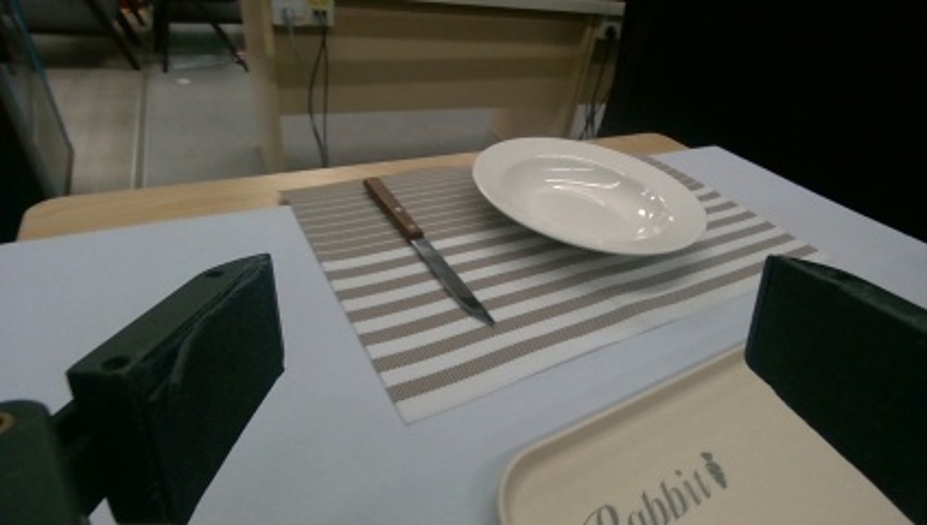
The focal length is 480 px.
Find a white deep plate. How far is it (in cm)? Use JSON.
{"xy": [589, 193], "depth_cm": 48.9}
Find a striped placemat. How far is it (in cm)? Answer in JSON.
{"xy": [525, 305], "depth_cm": 34.3}
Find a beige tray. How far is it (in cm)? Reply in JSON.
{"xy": [676, 460], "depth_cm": 25.1}
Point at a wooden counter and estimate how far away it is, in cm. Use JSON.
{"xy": [438, 75], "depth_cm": 174.8}
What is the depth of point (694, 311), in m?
0.364
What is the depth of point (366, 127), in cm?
237.1
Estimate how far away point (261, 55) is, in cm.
145.3
